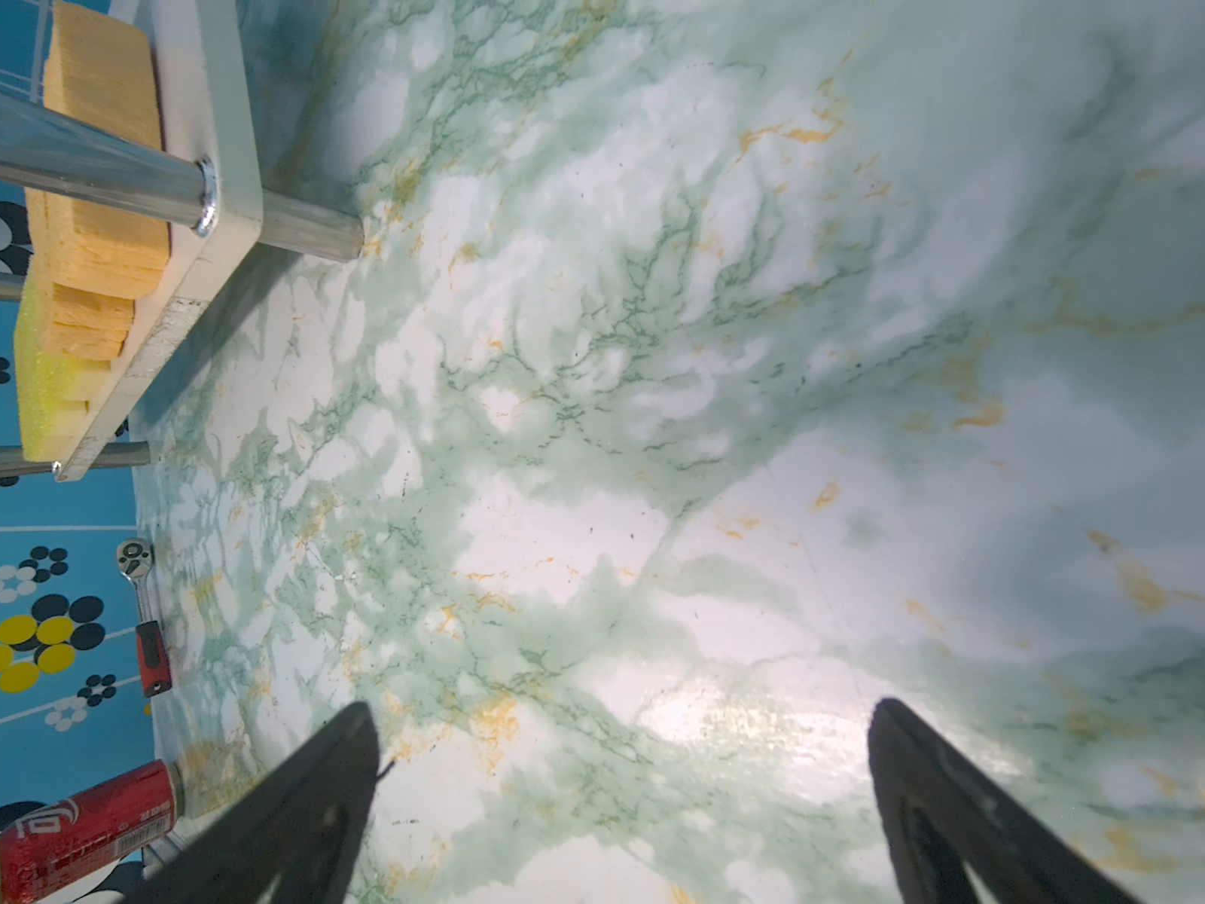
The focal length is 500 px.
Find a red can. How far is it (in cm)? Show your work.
Pixel: (101, 823)
Endpoints: (67, 798), (101, 866)
Size in the image = sqrt((101 - 67)^2 + (866 - 798)^2) = 76 px
Physical size: about 6.4 cm
Distance from the camera = focal length * physical size / size in the image = 500 * 6.4 / 76 = 42.1 cm
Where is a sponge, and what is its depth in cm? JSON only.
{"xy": [111, 246], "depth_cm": 23.3}
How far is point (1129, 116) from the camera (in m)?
0.099
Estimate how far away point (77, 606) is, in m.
0.585
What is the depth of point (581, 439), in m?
0.182
